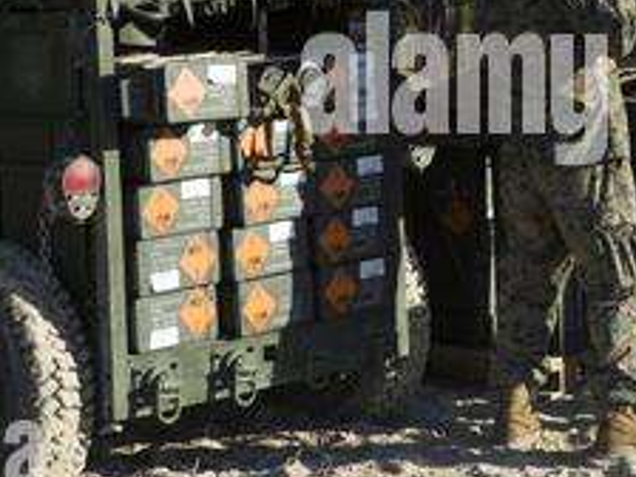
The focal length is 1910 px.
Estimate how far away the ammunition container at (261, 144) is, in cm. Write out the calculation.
Edges: (234, 143), (294, 143)
Actual size ≈ 16.0 cm
Size in pixels = 294 - 234 = 60 px
Depth = focal length × actual size / size in pixels = 1910 × 16.0 / 60 = 509.3 cm
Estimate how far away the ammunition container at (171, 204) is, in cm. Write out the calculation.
Edges: (131, 214), (222, 201)
Actual size ≈ 23.7 cm
Size in pixels = √((222 - 131)² + (214 - 201)²) = 92 px
Depth = focal length × actual size / size in pixels = 1910 × 23.7 / 92 = 492.0 cm
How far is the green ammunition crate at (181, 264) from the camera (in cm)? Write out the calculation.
Edges: (131, 270), (220, 257)
Actual size ≈ 22.8 cm
Size in pixels = √((220 - 131)² + (270 - 257)²) = 90 px
Depth = focal length × actual size / size in pixels = 1910 × 22.8 / 90 = 483.9 cm
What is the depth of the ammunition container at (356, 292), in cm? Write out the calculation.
Edges: (316, 295), (387, 281)
Actual size ≈ 20.5 cm
Size in pixels = √((387 - 316)² + (295 - 281)²) = 72 px
Depth = focal length × actual size / size in pixels = 1910 × 20.5 / 72 = 543.8 cm
